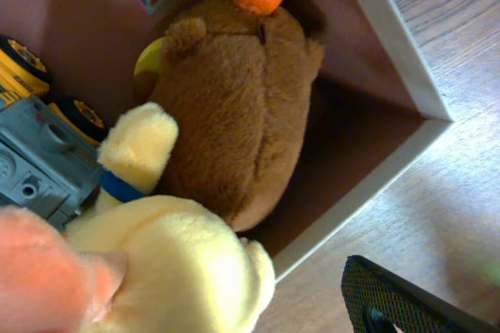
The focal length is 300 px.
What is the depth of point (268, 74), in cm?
11.7
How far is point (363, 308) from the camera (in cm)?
8.4
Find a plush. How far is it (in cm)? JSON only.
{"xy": [243, 58], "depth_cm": 11.5}
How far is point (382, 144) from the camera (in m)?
0.15
